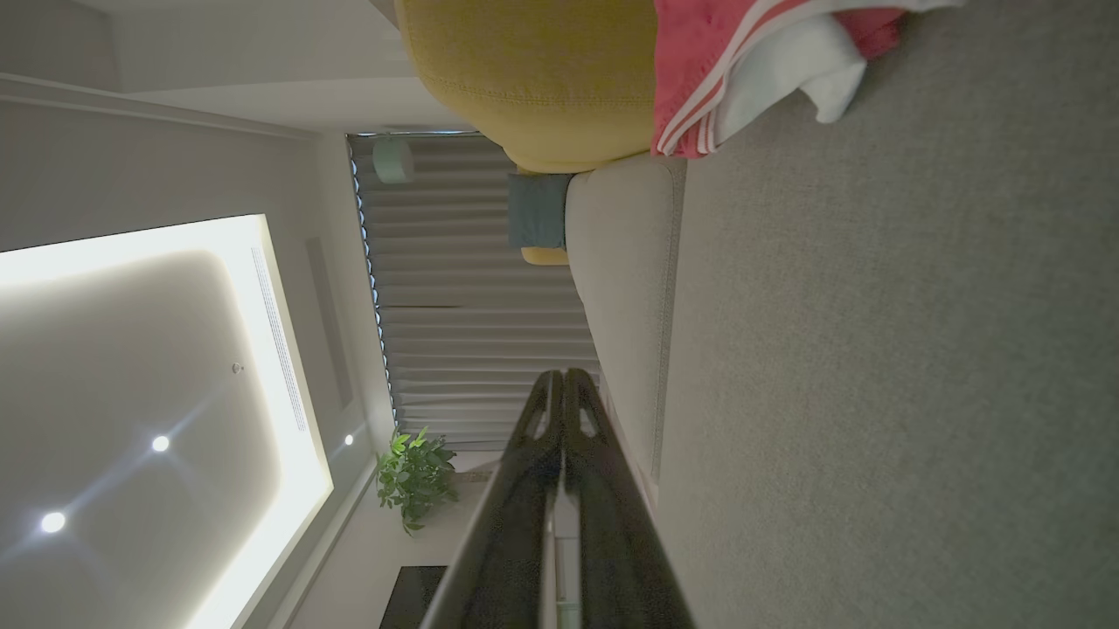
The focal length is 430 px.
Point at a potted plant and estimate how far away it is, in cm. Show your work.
Pixel: (413, 473)
Endpoints: (380, 502), (446, 449)
Apparent size = sqrt((446 - 380)^2 + (502 - 449)^2) = 85 px
True size: about 73.9 cm
Depth = focal length * true size / apparent size = 430 * 73.9 / 85 = 373.8 cm
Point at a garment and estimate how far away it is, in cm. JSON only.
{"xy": [712, 31], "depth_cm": 17.5}
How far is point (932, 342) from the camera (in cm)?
13.1
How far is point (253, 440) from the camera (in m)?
2.77
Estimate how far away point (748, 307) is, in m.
0.24
